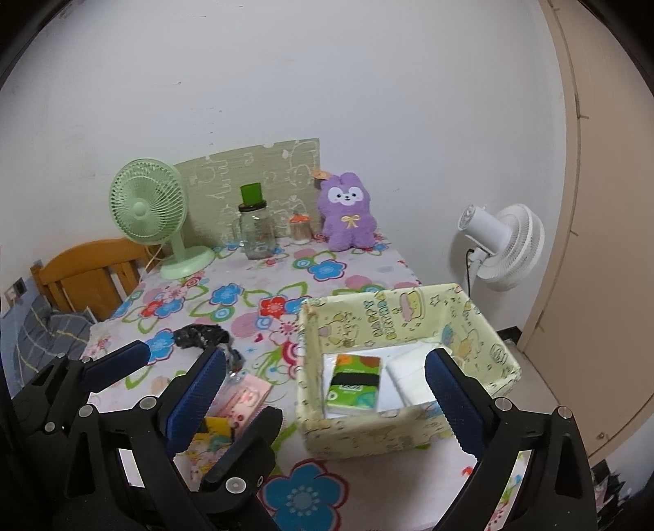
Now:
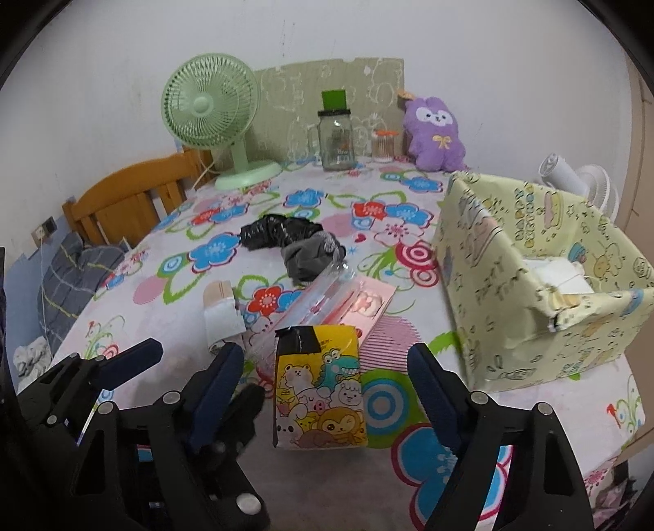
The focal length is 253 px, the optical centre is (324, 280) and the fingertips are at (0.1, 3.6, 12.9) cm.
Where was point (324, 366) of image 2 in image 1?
[211, 440]
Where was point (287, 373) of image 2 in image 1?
[193, 443]
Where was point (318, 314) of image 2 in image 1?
[215, 406]
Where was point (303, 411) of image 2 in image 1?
[202, 463]
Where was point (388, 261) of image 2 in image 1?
[275, 359]
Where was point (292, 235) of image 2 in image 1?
[207, 341]
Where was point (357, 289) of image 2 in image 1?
[244, 387]
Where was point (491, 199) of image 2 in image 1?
[341, 314]
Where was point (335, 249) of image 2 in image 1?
[230, 357]
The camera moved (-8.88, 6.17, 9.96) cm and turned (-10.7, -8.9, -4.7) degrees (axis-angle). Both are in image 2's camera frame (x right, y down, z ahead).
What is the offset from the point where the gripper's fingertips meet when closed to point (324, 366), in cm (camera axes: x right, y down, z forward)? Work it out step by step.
Same point in image 1: (211, 440)
Lens distortion: too large to triangulate
Estimated depth ≈ 13.3 cm
Right of the camera ≈ 0.0 cm
Down from the camera ≈ 4.8 cm
From the fingertips = (right, down, depth) - fingertips = (0.0, 4.8, 13.3) - (0.1, 3.6, 12.9) = (-0.1, 1.2, 0.4) cm
Would the fingertips close on that exact spot? maybe
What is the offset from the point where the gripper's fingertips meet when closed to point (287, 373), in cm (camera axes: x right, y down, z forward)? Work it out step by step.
Same point in image 1: (193, 443)
Lens distortion: too large to triangulate
Estimated depth ≈ 13.4 cm
Right of the camera ≈ -2.1 cm
Down from the camera ≈ 5.2 cm
From the fingertips = (right, down, depth) - fingertips = (-2.1, 5.2, 13.4) - (0.1, 3.6, 12.9) = (-2.2, 1.6, 0.5) cm
Would the fingertips close on that exact spot? maybe
